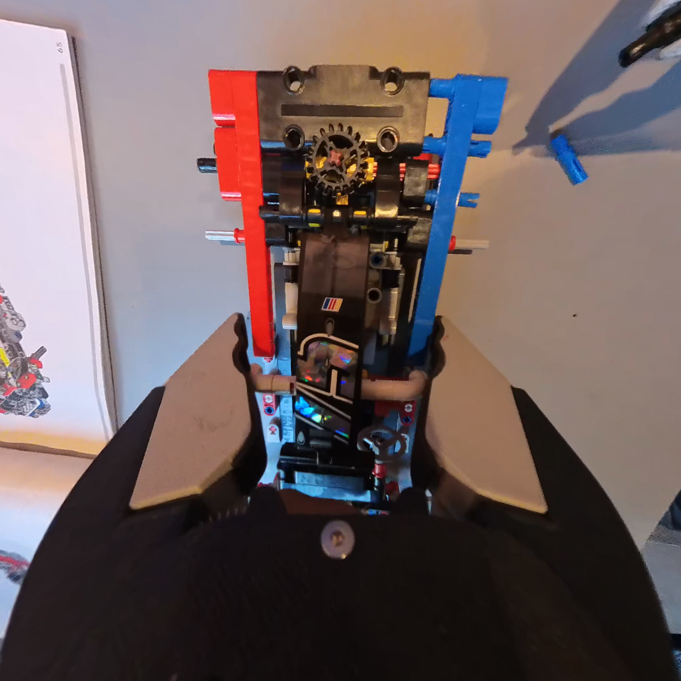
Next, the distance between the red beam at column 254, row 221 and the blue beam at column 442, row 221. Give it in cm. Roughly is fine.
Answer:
7
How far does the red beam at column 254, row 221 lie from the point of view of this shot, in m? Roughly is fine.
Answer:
0.11
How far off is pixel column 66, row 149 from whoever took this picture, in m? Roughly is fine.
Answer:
0.14
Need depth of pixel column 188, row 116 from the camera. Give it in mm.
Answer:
138
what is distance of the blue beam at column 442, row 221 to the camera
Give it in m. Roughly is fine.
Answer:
0.10
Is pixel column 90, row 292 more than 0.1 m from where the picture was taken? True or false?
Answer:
true
